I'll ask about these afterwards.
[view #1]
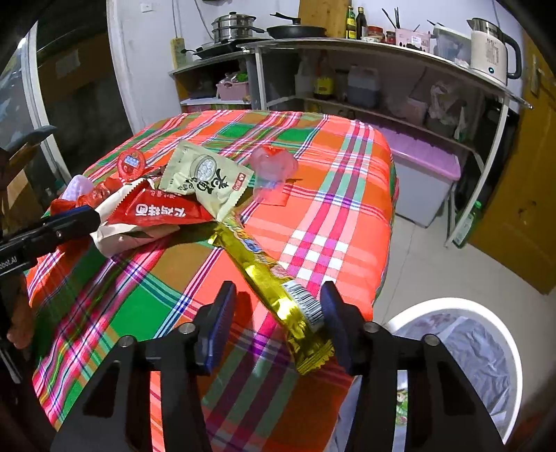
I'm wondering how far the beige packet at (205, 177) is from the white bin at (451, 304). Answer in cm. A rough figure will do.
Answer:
27 centimeters
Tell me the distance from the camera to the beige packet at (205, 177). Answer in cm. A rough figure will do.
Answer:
19 centimeters
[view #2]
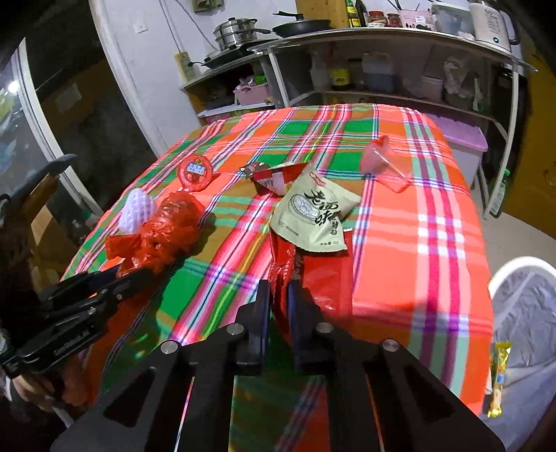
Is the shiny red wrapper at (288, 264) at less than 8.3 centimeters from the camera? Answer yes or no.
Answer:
no
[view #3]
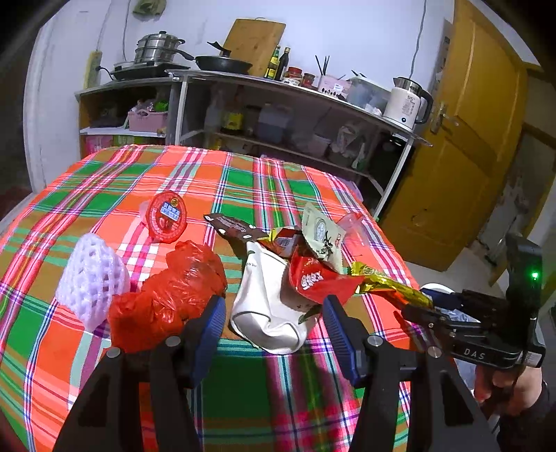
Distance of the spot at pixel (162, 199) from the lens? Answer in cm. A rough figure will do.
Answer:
17 centimeters
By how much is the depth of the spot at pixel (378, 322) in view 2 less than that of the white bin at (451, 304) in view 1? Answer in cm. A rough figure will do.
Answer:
4 centimeters
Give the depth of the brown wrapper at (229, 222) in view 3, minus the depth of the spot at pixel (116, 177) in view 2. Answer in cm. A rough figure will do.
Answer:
-182 centimeters
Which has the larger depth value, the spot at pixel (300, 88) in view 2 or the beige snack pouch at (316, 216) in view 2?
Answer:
the spot at pixel (300, 88) in view 2
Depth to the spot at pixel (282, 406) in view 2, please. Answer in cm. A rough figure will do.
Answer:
9 centimeters
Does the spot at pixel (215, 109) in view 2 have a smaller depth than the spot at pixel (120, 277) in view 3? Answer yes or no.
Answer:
no
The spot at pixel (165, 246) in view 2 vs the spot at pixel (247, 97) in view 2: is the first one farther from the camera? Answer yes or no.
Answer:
no
